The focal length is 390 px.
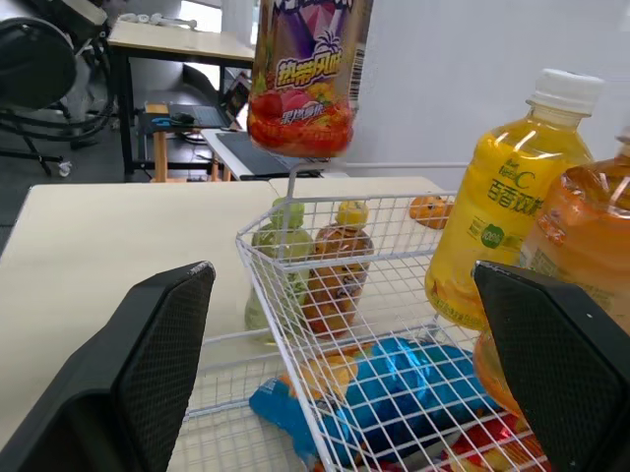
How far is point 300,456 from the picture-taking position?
0.244m

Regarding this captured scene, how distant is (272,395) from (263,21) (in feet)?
0.852

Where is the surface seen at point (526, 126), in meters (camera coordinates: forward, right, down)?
(0.209, 0.115, -0.062)

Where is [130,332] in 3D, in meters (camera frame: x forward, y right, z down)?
(0.063, -0.031, 0.016)

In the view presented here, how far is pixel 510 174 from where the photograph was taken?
0.667ft

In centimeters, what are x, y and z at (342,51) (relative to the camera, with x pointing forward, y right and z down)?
(19.6, 1.3, -9.6)

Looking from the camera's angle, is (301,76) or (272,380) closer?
(301,76)

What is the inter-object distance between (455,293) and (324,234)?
161 millimetres

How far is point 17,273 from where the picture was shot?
0.434 m

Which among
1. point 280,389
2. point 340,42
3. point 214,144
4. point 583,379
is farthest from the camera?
point 214,144

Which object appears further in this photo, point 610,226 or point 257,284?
point 257,284

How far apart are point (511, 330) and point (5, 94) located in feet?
1.061

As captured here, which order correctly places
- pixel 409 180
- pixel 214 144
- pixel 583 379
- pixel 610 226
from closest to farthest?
pixel 583 379, pixel 610 226, pixel 409 180, pixel 214 144

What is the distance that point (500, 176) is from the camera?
20.7 cm

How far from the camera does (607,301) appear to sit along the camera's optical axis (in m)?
0.153

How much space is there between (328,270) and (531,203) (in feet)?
0.638

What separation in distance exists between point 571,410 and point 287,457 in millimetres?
289

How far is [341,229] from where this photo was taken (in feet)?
1.213

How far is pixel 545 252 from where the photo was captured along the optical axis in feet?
0.555

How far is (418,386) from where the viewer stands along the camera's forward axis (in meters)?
0.264

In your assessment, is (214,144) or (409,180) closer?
(409,180)

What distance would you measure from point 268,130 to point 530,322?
16.7 centimetres

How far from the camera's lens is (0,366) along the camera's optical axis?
337mm
